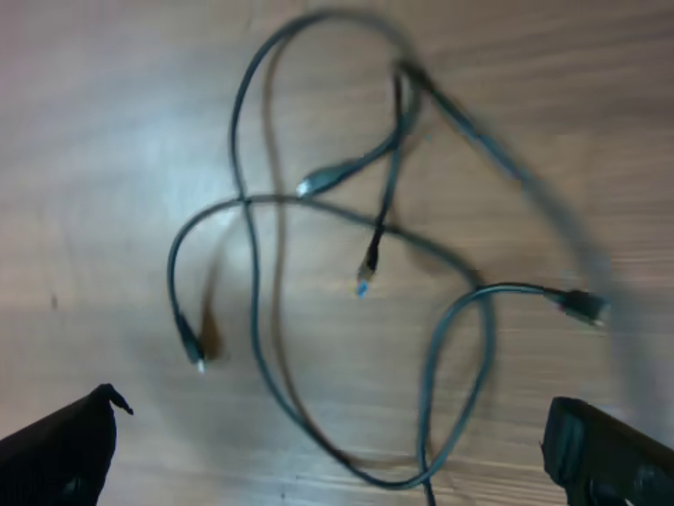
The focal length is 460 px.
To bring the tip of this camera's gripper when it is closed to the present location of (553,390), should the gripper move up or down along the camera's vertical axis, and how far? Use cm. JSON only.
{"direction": "down", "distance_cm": 5.5}

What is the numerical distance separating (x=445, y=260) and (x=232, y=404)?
218 millimetres

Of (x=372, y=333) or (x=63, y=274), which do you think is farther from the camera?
(x=63, y=274)

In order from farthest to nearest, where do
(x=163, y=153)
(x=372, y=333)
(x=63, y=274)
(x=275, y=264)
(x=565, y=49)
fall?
1. (x=63, y=274)
2. (x=163, y=153)
3. (x=275, y=264)
4. (x=372, y=333)
5. (x=565, y=49)

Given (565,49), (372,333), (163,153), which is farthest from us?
(163,153)

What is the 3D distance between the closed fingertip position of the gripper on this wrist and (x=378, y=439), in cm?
27.3

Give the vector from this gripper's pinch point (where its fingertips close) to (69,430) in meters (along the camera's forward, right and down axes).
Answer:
(-0.017, -0.046, -0.004)

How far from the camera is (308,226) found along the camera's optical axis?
13.71 inches

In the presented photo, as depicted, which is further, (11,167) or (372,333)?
(11,167)

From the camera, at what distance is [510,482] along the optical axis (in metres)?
0.313

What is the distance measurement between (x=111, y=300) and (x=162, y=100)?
0.189 m

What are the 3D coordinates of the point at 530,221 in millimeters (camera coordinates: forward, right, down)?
(293, 125, -20)

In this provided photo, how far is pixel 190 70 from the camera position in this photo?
1.222 ft

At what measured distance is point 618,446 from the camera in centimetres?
7.4

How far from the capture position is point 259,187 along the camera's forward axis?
1.181 feet

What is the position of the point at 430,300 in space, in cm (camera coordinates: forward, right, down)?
(32.1, 6.6, 3.3)

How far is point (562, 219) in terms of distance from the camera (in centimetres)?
28.6

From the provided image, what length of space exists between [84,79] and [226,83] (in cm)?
15.3

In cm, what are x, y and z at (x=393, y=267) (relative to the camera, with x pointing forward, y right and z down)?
(32.8, 4.1, 1.1)

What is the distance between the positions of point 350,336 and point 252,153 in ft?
0.530

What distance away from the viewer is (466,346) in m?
0.314

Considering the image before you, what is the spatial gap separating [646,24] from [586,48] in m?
0.032

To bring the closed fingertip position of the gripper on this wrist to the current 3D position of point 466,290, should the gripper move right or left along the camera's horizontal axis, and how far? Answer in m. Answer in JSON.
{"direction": "right", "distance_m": 0.089}

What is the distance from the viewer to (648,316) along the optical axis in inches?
10.82

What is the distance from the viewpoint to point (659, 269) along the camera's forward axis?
271mm

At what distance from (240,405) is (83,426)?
319 mm

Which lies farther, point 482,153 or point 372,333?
point 372,333
